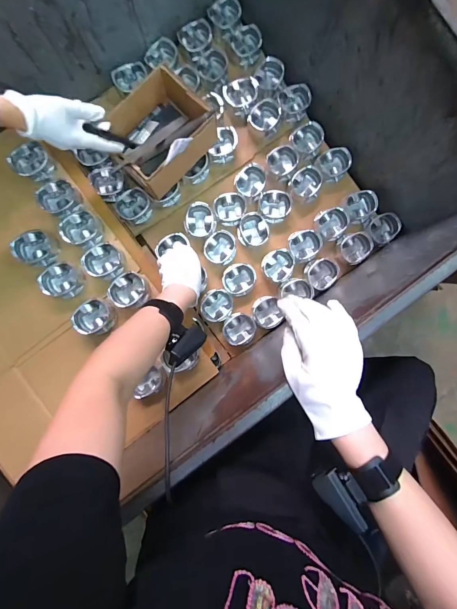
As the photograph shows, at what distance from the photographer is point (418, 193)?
619 millimetres

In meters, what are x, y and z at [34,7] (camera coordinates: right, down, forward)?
(-0.321, -0.493, 0.514)

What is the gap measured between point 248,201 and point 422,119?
36.2cm

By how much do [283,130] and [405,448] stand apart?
0.727 metres

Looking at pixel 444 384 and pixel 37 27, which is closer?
pixel 37 27

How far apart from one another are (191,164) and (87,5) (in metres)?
0.315

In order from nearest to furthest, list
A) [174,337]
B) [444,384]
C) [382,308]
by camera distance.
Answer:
[382,308] → [174,337] → [444,384]

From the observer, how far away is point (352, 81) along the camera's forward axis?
1.919 feet

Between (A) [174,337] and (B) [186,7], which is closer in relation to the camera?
(A) [174,337]

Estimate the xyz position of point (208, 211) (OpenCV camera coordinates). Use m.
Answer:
(-0.046, -0.217, 0.719)

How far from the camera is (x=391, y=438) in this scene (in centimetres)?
50.5

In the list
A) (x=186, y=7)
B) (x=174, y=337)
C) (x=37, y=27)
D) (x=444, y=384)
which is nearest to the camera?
(x=174, y=337)

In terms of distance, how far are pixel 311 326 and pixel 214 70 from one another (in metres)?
0.678

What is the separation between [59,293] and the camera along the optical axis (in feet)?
2.124

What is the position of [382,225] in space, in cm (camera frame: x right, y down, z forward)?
(36.5, -18.8, 71.8)

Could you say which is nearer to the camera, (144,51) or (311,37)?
(311,37)

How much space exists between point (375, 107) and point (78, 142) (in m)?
0.551

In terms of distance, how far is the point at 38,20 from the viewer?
1.759 feet

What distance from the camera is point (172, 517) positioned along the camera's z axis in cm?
36.2

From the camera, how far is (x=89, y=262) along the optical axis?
2.133 ft

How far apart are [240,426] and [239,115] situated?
69.4 cm

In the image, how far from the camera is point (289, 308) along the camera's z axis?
386 millimetres

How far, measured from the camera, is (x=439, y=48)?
41.3 cm
